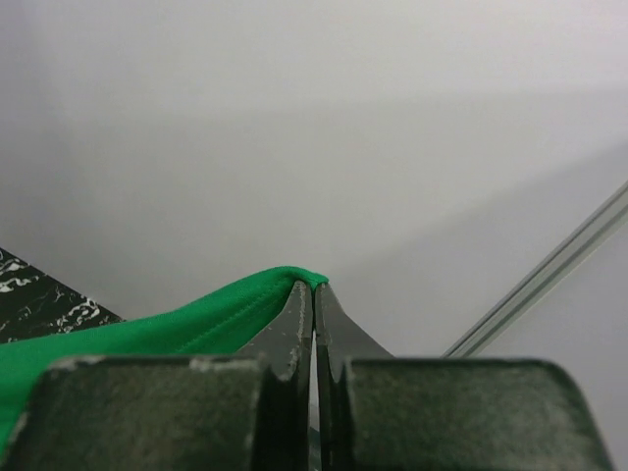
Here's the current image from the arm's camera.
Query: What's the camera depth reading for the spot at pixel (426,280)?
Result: 675 millimeters
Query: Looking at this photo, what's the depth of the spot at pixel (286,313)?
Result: 109 millimeters
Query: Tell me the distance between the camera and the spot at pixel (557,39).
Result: 503 millimeters
